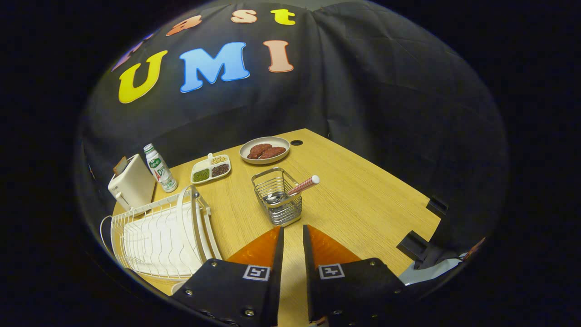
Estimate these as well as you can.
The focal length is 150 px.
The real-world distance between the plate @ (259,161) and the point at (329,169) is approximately 23 cm.
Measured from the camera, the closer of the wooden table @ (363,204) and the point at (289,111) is the wooden table @ (363,204).
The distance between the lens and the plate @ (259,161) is 49 cm.
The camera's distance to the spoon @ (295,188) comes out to 25 cm.
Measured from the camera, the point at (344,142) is 97 cm away.
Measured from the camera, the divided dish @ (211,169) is 48 cm away.
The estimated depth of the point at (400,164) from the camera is 68 cm.
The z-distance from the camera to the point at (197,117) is 58 cm.
